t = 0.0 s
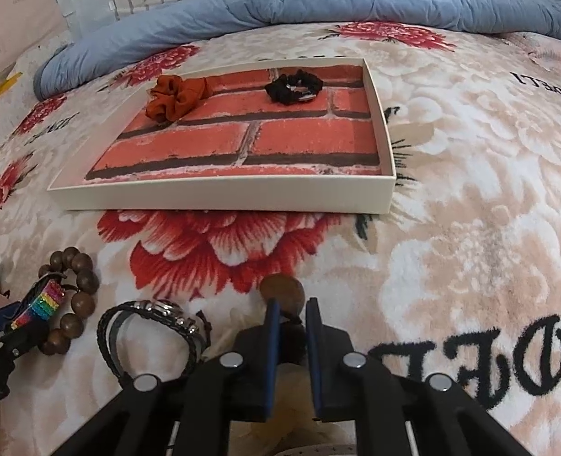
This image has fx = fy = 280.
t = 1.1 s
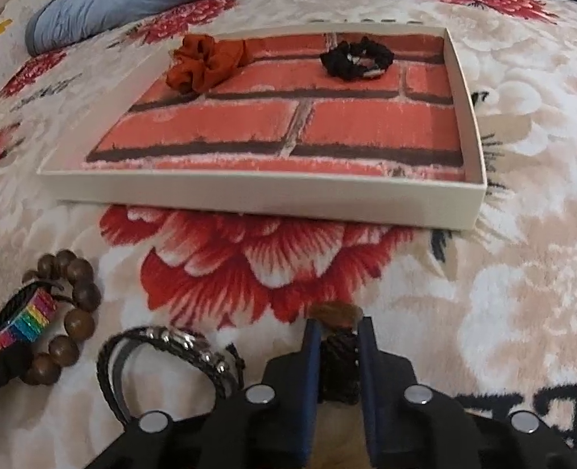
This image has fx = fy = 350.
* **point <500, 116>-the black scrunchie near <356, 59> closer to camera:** point <500, 116>
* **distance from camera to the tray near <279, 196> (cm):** 18.9
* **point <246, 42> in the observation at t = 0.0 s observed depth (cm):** 53.3
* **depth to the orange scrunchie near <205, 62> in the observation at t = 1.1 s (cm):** 31.5
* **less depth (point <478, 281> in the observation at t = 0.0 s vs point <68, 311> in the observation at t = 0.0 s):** point <478, 281> in the observation at t = 0.0 s
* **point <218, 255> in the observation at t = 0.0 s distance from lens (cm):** 18.8
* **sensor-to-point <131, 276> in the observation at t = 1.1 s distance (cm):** 20.3
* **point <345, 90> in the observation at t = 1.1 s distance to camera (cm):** 27.9
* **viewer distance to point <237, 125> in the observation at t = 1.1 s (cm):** 27.2
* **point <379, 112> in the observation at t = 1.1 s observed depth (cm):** 25.1
